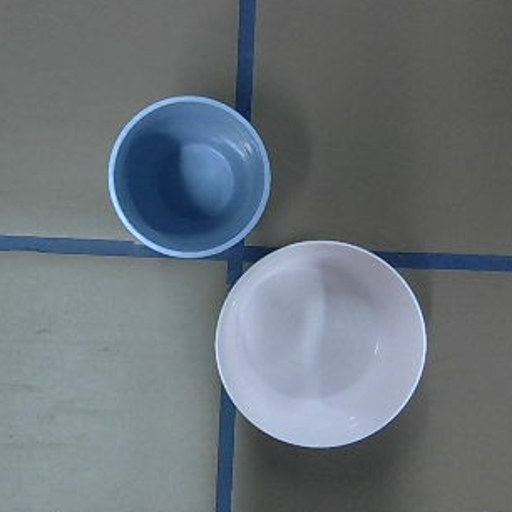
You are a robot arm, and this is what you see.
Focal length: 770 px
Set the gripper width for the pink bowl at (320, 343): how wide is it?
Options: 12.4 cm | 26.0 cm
12.4 cm
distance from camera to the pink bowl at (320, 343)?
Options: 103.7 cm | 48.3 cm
48.3 cm
